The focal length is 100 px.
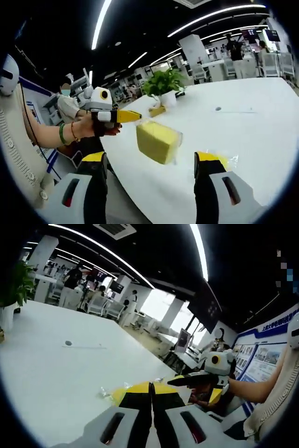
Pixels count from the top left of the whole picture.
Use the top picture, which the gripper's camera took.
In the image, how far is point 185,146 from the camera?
373mm

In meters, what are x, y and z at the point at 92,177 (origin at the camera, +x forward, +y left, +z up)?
(0.056, 0.047, -0.055)

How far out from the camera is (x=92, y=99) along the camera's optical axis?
0.237 metres

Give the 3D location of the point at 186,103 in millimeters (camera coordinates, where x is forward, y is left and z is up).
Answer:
(759, -291, 58)

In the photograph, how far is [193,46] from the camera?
4.193m

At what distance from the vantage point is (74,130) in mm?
238

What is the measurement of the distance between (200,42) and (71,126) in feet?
20.546

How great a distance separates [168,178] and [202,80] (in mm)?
3469

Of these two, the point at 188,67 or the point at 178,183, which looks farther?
the point at 188,67

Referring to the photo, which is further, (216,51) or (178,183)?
(216,51)

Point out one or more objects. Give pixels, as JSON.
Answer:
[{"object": "white table", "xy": [261, 126]}, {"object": "green bracelet", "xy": [61, 133]}]

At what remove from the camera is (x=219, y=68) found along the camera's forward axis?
7.314 ft

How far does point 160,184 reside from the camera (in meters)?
0.256

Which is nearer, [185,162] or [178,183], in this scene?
[178,183]

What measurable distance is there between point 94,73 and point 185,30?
5.144 meters

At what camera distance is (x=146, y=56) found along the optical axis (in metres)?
5.136

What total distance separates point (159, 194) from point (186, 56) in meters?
5.920

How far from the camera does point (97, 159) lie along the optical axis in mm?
85
